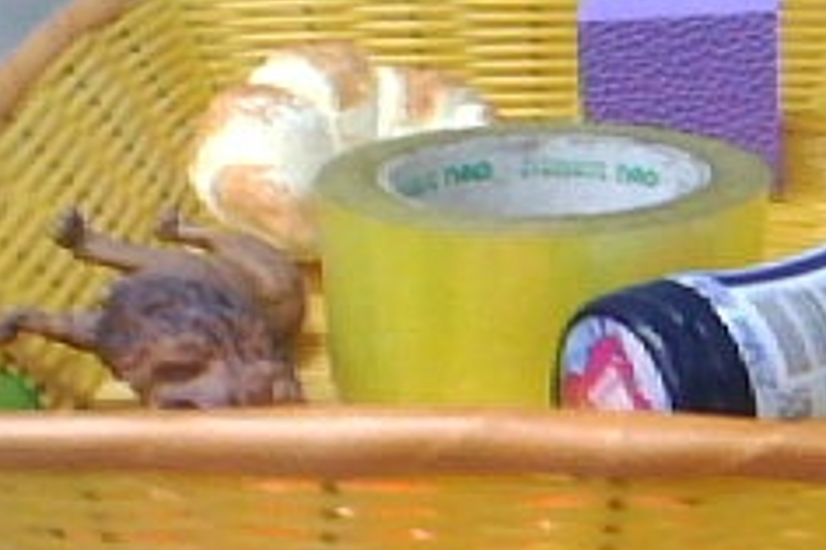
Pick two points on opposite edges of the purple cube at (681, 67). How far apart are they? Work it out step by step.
Physical size: about 5.8 cm
Opposite edges: (582, 69), (778, 66)
Size in the image = sqrt((778 - 582)^2 + (69 - 66)^2) = 196 px
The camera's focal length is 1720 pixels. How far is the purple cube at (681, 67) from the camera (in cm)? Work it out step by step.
Distance = focal length * physical size / size in the image = 1720 * 5.8 / 196 = 50.9 cm
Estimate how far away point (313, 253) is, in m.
0.493
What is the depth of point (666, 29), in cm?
51.0
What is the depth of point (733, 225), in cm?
38.8
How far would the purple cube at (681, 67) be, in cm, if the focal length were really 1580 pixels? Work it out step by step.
Distance = focal length * physical size / size in the image = 1580 * 5.8 / 196 = 46.8 cm
